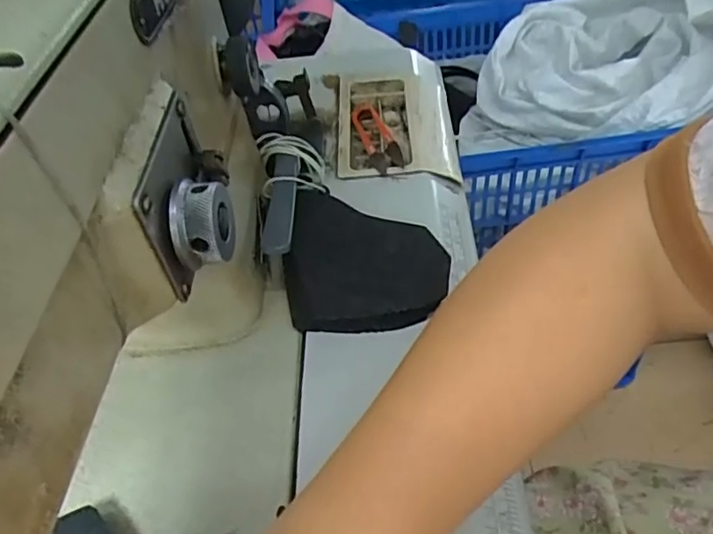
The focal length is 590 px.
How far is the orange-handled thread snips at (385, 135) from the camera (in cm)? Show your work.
Endpoints: (355, 105), (386, 174)
Physical span ≈ 6.7 cm
Span in the image = sqrt((386 - 355)^2 + (174 - 105)^2) = 76 px
Depth = focal length * physical span / span in the image = 590 * 6.7 / 76 = 52.0 cm
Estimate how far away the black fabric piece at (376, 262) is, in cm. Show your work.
Endpoints: (282, 262), (450, 262)
Physical span ≈ 11.6 cm
Span in the image = 450 - 282 = 168 px
Depth = focal length * physical span / span in the image = 590 * 11.6 / 168 = 40.7 cm
